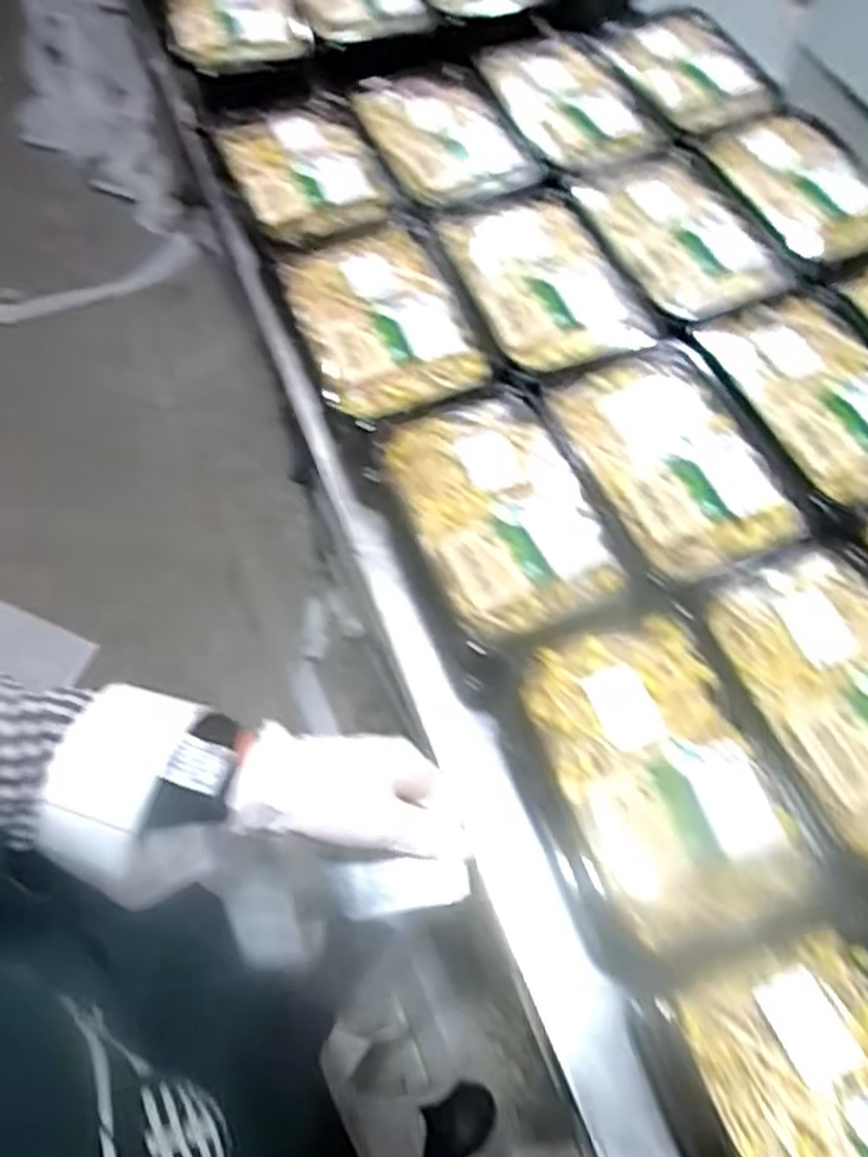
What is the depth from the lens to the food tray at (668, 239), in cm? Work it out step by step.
Opposite edges: (569, 185), (794, 285)
Actual span parallel to the image plane ≈ 20.1 cm
Span in the image = √((794 − 569)² + (285 − 185)²) = 246 px
Focal length ≈ 830 px
Distance from the camera = focal length × actual span ÷ span in the image = 830 × 20.1 ÷ 246 = 67.8 cm
